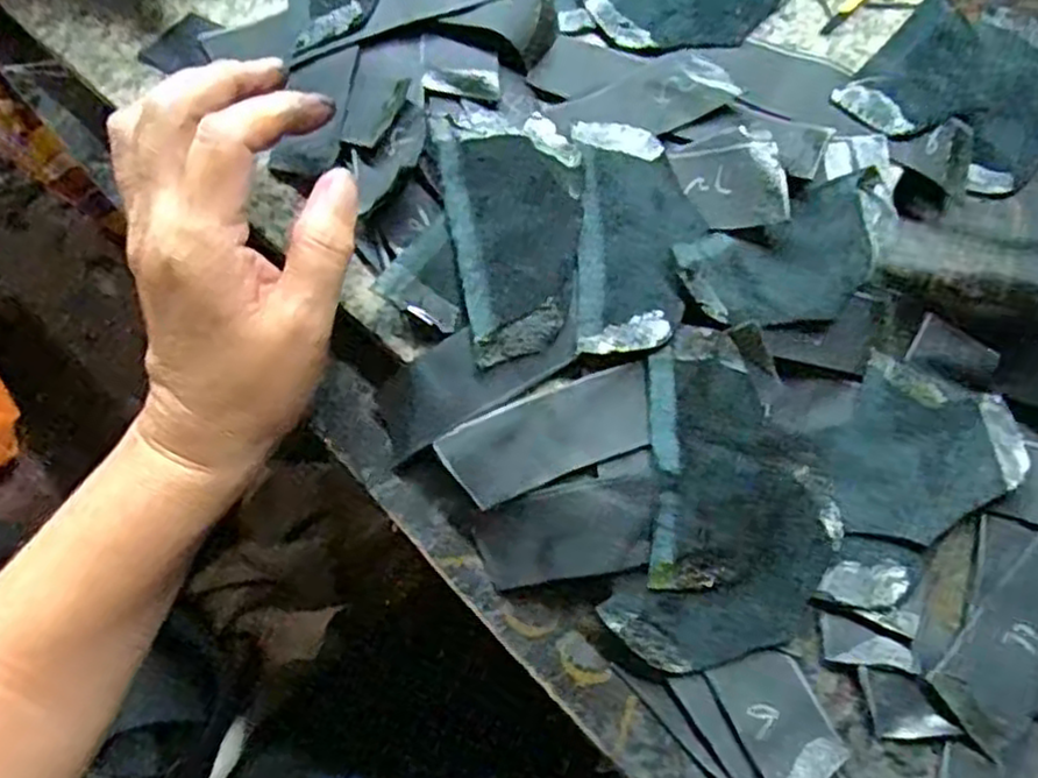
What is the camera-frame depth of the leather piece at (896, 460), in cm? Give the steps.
Edges: (872, 352), (952, 524)
Actual size across the view: about 6.7 cm
Apparent size = sqrt((952 - 872)^2 + (524 - 352)^2) = 190 px
Focal length: about 830 px
Distance from the camera = focal length * actual size / apparent size = 830 * 6.7 / 190 = 29.3 cm
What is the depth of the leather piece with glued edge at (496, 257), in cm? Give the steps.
Edges: (440, 116), (493, 366)
Actual size across the view: about 9.2 cm
Apparent size = sqrt((493 - 440)^2 + (366 - 116)^2) = 256 px
Distance from the camera = focal length * actual size / apparent size = 830 * 9.2 / 256 = 29.8 cm
